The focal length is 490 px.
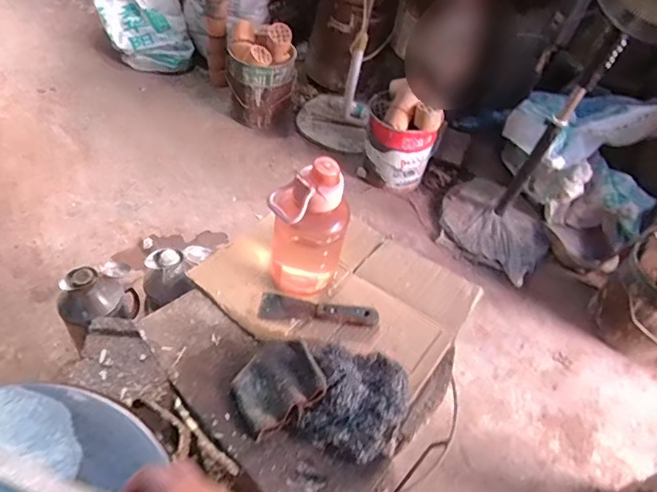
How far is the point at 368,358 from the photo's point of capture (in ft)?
2.329

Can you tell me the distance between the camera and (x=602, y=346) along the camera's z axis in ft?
5.688

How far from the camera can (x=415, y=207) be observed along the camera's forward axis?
2090 millimetres

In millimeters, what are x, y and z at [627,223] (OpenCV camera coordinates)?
(1153, -89, 1878)

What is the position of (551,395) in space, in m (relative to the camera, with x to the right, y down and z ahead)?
(0.706, 0.470, 1.580)

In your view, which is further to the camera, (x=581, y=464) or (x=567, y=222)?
(x=567, y=222)

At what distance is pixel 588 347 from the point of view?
172.0 cm

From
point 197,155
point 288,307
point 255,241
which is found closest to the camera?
point 288,307

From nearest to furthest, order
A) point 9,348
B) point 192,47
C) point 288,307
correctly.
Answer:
point 288,307 → point 9,348 → point 192,47

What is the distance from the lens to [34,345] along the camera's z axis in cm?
145.7

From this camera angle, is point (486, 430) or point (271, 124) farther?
point (271, 124)

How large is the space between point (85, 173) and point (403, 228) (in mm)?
1326

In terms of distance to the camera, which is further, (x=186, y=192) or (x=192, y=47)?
(x=192, y=47)

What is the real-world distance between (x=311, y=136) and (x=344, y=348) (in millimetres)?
1699

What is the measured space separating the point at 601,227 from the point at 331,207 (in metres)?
1.685

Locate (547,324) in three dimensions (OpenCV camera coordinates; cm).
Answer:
(78.1, 27.9, 175.8)

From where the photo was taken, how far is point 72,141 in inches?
83.44

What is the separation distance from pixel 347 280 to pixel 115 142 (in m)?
1.750

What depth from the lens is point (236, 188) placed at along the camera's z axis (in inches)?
79.84

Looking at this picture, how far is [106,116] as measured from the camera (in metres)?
2.292

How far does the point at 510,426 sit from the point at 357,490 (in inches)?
41.39

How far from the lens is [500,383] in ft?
5.203

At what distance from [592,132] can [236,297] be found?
65.65 inches
